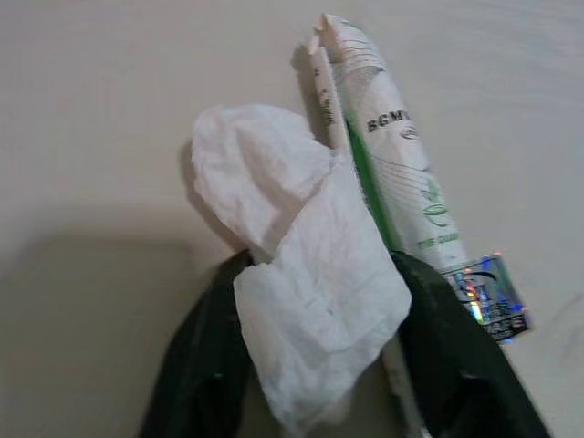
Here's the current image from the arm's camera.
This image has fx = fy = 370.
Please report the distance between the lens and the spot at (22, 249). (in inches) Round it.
Estimated at 4 in.
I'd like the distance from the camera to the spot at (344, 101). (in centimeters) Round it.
Approximately 12 cm.
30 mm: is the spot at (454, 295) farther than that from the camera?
yes
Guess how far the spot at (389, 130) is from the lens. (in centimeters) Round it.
About 11 cm from the camera.
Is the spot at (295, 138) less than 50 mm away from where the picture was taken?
no
